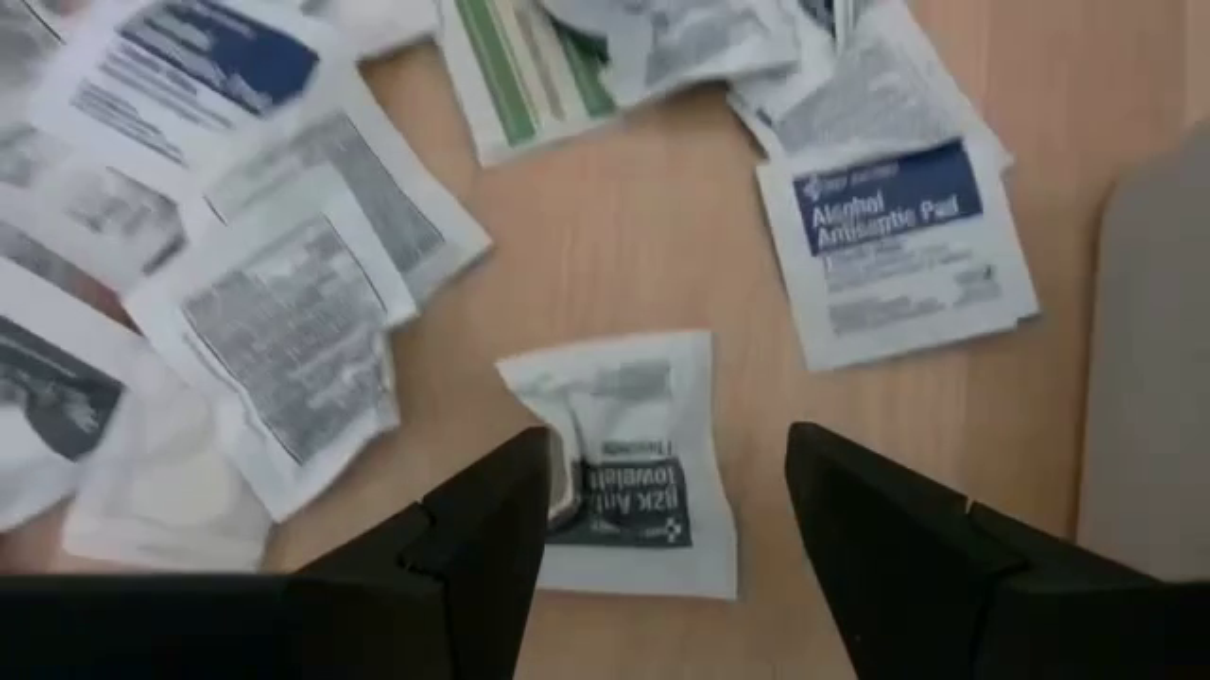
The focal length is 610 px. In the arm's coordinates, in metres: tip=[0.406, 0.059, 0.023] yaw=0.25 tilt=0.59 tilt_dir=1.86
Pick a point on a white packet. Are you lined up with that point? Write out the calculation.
White packet: pixel (615, 393)
Spot straight below the gripper: (661, 450)
Error right in the image ≈ -0.009 m
Error up in the image ≈ 0.012 m
Image right, in the arm's axes = (cos(yaw), sin(yaw)) = (cos(0.25), sin(0.25)) = (0.969, 0.247)
Image up, in the arm's axes = (-sin(yaw), cos(yaw)) = (-0.247, 0.969)
Move = error right × image right + error up × image up = -0.009 × (0.969, 0.247) + 0.012 × (-0.247, 0.969) = (-0.012, 0.009) m
Goal = tip + move = (0.406, 0.059) + (-0.012, 0.009) = (0.394, 0.068) m
Distance to move = √((-0.012)² + 0.009²) = 0.015 m
Lined up (within 0.02 m)? 0.015 < 0.02, so yes
